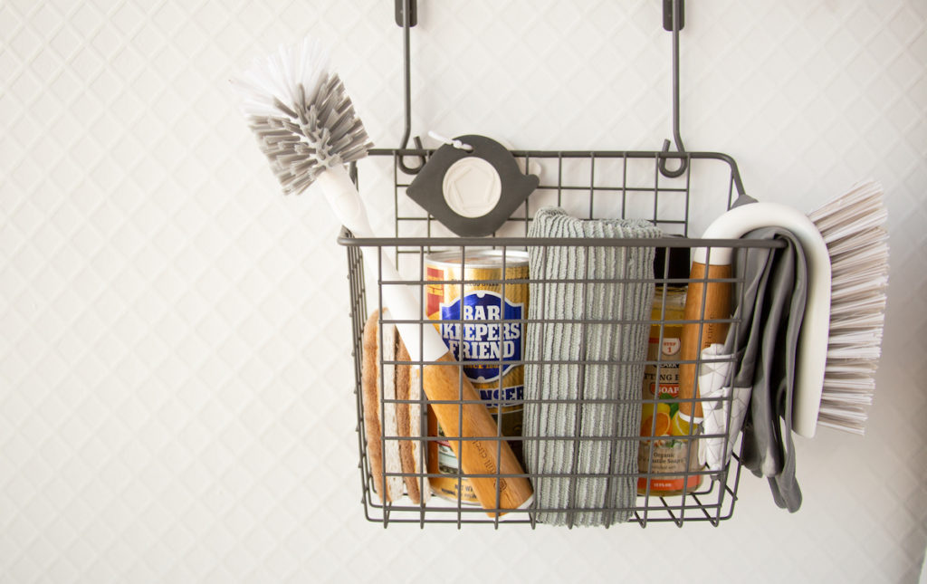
Seen from the camera, the stiff bristle brush at pixel x=317, y=164 lies at a depth of 18 inches.
Seen from the camera, the folded microfiber towel at pixel x=587, y=368 lies at a depth of 19 inches.
Seen from the camera, the bar keepers friend can lies at a depth of 19 inches.
Seen from the camera, the bottle with orange label at pixel x=664, y=390 lies at a depth of 21 inches.
Seen from the camera, the surface at x=260, y=197 lies at a depth of 24 inches.
Seen from the camera, the surface at x=325, y=255 lies at a depth of 24 inches.
